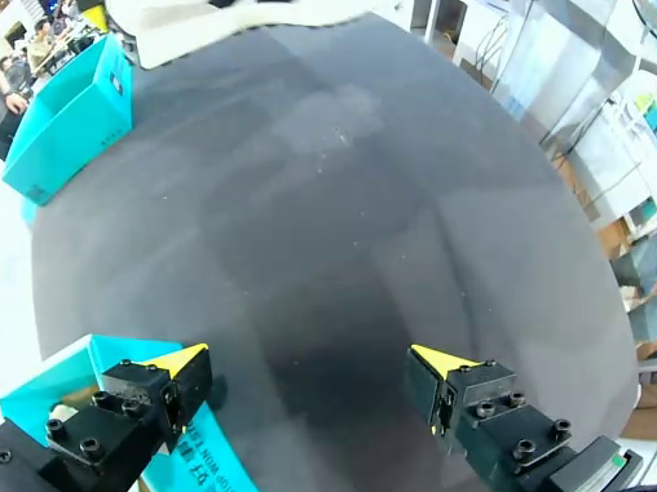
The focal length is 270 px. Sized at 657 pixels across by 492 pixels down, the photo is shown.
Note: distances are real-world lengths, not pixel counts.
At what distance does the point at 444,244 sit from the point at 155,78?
671 millimetres

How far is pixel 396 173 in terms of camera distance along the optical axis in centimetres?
34.2

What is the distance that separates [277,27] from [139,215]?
0.533 metres

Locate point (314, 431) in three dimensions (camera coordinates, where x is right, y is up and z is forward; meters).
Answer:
(-0.011, -0.197, 0.241)

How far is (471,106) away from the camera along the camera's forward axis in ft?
1.289

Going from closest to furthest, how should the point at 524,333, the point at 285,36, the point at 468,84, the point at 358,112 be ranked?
the point at 524,333 < the point at 358,112 < the point at 468,84 < the point at 285,36

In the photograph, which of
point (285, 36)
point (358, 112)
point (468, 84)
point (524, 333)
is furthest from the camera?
point (285, 36)

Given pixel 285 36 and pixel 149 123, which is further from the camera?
pixel 285 36

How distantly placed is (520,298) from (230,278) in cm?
36.1

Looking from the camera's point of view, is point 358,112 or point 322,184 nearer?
point 322,184

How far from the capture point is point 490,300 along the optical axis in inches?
11.25

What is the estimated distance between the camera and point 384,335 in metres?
0.276

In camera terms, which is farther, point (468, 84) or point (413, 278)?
point (468, 84)

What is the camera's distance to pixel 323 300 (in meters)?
0.289

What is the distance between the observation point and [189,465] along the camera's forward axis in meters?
0.151

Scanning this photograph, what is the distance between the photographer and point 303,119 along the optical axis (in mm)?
376

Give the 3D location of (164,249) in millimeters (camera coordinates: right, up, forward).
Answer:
(-211, -5, 309)

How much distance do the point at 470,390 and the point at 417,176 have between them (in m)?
0.316

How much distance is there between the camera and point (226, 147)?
0.361m

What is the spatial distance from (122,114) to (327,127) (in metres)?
0.384

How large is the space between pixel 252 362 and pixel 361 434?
142 millimetres

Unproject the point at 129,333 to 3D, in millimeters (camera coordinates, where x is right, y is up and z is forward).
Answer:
(-253, -115, 271)

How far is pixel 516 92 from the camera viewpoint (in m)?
0.554
